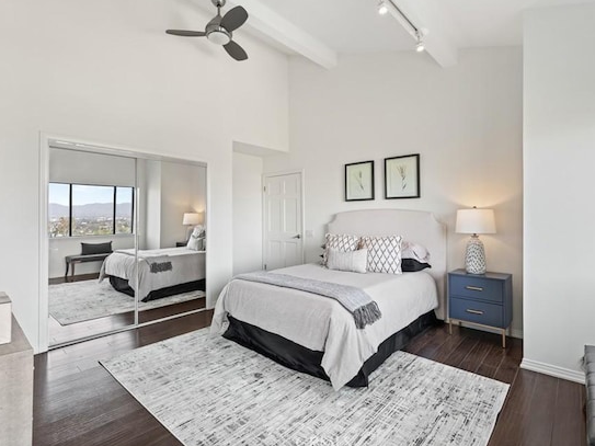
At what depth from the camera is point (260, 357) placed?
2991 millimetres

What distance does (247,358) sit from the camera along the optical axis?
2964mm

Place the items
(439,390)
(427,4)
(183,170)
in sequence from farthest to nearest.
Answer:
(183,170), (427,4), (439,390)

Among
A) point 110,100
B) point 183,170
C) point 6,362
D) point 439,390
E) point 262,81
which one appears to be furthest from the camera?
point 262,81

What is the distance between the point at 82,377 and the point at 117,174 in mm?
2142

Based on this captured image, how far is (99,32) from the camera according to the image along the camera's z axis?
3.34m

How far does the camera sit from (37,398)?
2281 millimetres

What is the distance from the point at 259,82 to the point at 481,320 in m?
4.38

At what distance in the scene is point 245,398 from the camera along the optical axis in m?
2.34

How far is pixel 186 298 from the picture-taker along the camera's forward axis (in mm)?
4399

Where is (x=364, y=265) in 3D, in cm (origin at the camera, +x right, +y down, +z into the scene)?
(77, 49, 377)

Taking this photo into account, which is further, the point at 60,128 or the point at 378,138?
the point at 378,138

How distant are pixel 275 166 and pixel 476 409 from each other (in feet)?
14.6

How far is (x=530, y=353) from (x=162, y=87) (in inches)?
185

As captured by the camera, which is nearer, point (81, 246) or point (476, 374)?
point (476, 374)

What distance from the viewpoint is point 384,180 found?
449 centimetres

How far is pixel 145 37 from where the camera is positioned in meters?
3.70

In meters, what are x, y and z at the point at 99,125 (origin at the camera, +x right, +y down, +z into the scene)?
(-2.13, -1.05, 3.37)

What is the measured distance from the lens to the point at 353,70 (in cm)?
474

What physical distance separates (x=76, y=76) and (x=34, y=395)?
9.55ft

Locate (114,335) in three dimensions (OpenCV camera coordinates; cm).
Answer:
(-202, 124, 351)

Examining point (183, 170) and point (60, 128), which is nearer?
point (60, 128)

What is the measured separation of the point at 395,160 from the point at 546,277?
2.21m
